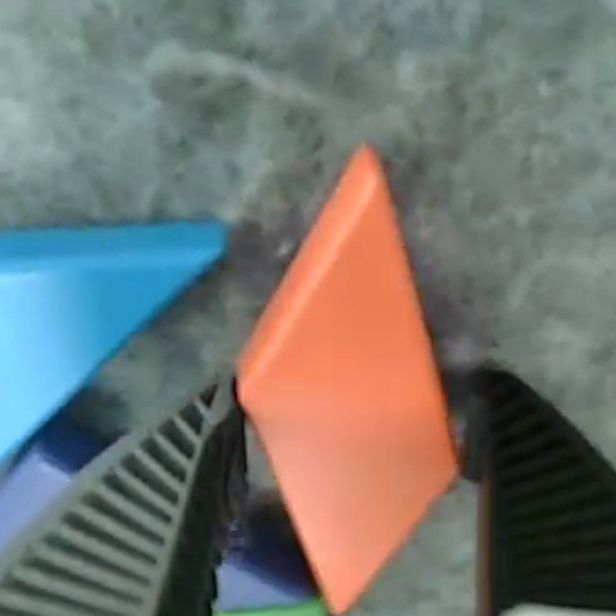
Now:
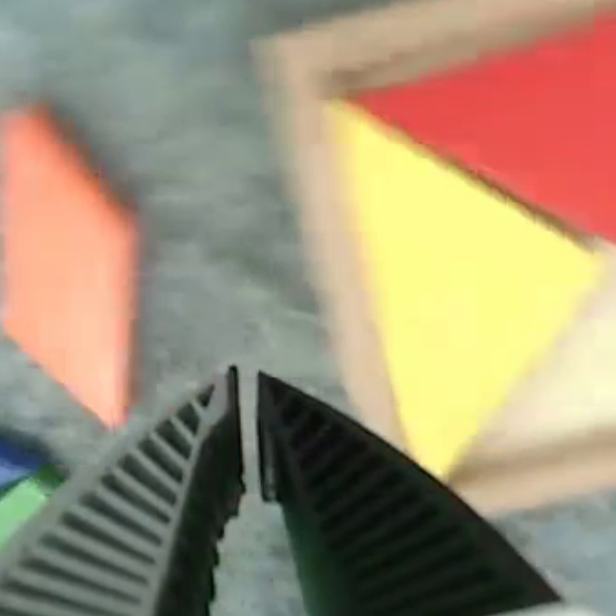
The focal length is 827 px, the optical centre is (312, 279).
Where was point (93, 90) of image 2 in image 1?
[426, 145]
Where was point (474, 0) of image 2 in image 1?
out of view
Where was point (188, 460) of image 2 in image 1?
on the gripper
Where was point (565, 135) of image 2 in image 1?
out of view
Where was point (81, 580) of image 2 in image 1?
on the gripper
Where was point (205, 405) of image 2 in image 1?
on the gripper
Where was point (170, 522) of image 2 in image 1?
on the gripper
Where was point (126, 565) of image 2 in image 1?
on the gripper
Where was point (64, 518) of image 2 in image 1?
on the gripper
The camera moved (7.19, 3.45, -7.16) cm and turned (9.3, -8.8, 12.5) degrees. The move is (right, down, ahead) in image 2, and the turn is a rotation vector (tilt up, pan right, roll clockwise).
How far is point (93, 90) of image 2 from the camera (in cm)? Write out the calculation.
In image 1: (426, 145)
Lens distortion: small
Without the rotation = (426, 145) rotated by (-9.3, 8.8, -12.5) degrees = (538, 242)
Shift in x = 538 − 93 = 445 px
Pixels from centre = 538 − 312 = 226 px
Depth = (focal length × move right − pixels from centre × move ahead) ÷ shift = (827 × 7.19 − 226 × (-7.16)) ÷ 445 = (5946.13 − (-1618.16)) ÷ 445 = 7564.29 ÷ 445 = 17.0 cm
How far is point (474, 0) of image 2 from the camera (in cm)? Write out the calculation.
In image 1: out of view, so can't triangulate
Depth by eye ≈ 14.9 cm
